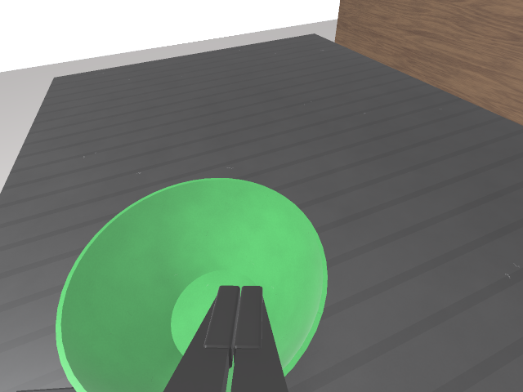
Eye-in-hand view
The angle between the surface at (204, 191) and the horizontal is 79 deg.
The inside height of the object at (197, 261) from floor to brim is 7 cm.
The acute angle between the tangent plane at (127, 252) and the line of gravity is 21 deg.
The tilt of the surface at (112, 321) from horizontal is 64 deg.
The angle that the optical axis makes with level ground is 45 deg.
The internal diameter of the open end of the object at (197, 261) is 13 cm.
